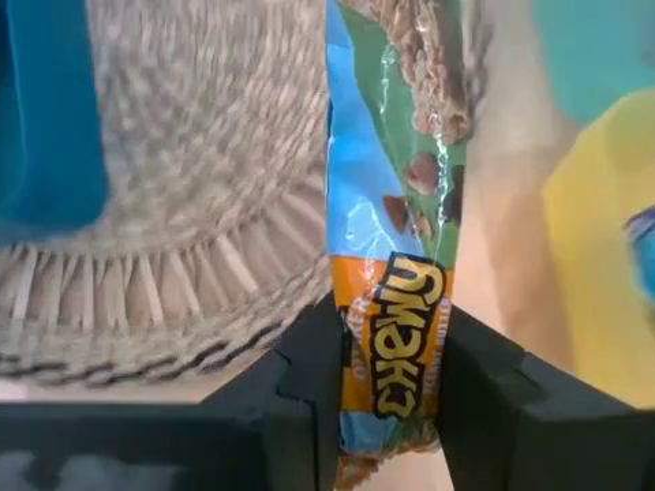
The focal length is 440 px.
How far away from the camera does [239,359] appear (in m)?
0.207

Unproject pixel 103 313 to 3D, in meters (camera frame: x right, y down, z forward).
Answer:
(-0.107, 0.032, 0.212)

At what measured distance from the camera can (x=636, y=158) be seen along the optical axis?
0.699 ft

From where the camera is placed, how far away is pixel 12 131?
227mm

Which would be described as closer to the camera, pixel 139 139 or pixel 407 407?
pixel 407 407

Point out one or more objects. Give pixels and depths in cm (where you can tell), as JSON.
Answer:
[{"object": "dark blue tray", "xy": [27, 123], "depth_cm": 16.3}, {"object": "round wire basket", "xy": [172, 205]}, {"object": "yellow tray", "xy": [610, 246]}, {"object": "snack bar", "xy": [392, 205], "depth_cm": 8.0}]

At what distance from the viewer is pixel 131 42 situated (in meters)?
0.233

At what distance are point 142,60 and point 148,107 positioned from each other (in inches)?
1.04

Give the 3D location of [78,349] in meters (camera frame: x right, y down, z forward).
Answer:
(-0.117, 0.049, 0.208)

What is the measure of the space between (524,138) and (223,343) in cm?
18.4

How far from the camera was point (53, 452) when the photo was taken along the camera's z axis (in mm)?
34

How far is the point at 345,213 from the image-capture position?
0.083 m

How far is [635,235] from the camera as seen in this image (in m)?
0.185

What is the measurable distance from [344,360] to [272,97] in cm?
17.7

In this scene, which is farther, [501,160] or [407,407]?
[501,160]

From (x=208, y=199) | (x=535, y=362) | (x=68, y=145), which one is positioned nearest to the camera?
(x=535, y=362)

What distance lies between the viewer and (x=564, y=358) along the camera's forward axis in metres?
0.208

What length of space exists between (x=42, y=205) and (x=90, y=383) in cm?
8.6
